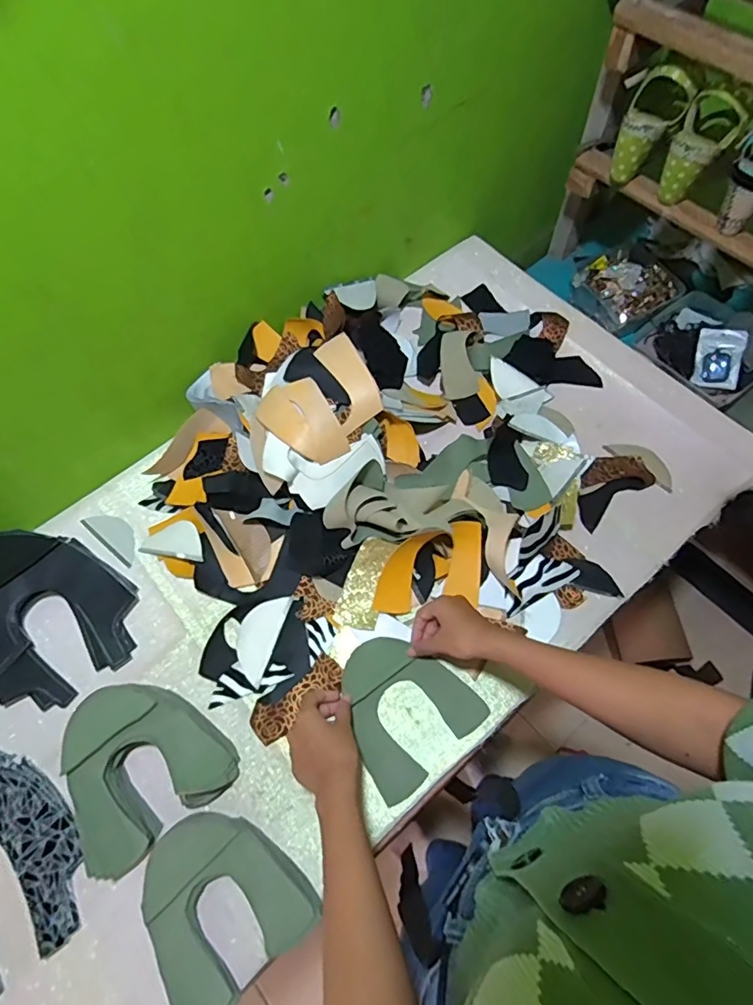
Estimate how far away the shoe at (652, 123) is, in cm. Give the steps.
Opposite edges: (680, 66), (613, 184)
Physical span across the view: about 20.4 cm
Apparent span = sqrt((680 - 613)^2 + (184 - 66)^2) = 136 px
Focal length: about 520 px
Distance = focal length * physical span / apparent span = 520 * 20.4 / 136 = 78.0 cm
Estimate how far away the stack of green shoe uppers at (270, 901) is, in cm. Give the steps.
Opposite edges: (220, 813), (220, 1004)
Physical span across the view: about 20.0 cm
Apparent span = 1004 - 813 = 191 px
Distance = focal length * physical span / apparent span = 520 * 20.0 / 191 = 54.5 cm
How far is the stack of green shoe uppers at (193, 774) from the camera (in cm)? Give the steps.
Opposite edges: (86, 870), (233, 745)
Physical span across the view: about 21.8 cm
Apparent span = sqrt((233 - 86)^2 + (870 - 745)^2) = 193 px
Distance = focal length * physical span / apparent span = 520 * 21.8 / 193 = 58.7 cm
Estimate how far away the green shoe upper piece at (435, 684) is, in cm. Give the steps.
Opposite edges: (365, 642), (461, 738)
Physical span across the view: about 16.3 cm
Apparent span = sqrt((461 - 365)^2 + (738 - 642)^2) = 136 px
Distance = focal length * physical span / apparent span = 520 * 16.3 / 136 = 62.3 cm
